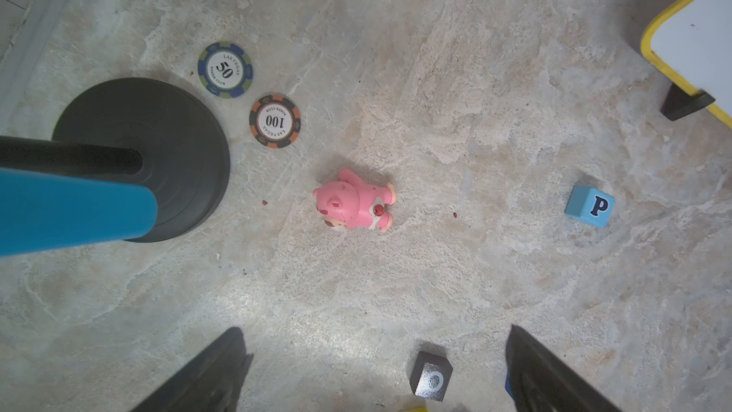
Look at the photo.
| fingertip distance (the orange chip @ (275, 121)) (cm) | 17.4 |
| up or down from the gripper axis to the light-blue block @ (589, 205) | down |
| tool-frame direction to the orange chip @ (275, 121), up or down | up |
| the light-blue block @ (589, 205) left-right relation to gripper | right |
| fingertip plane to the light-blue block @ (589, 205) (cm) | 14.5 |
